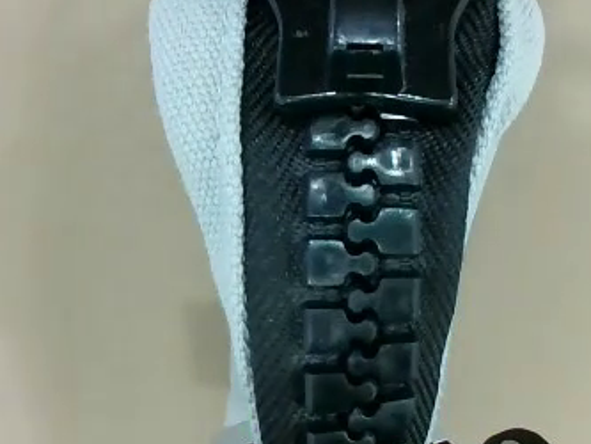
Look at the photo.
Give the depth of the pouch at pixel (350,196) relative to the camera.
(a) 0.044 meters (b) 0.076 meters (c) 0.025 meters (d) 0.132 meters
(b)
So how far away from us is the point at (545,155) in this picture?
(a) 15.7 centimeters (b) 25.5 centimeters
(a)
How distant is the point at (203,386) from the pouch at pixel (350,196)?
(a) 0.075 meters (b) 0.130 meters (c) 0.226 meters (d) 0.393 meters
(b)
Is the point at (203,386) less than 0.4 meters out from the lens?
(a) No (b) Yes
(b)
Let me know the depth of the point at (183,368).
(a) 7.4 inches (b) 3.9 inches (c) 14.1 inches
(a)
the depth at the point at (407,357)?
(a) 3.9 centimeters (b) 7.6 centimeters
(b)
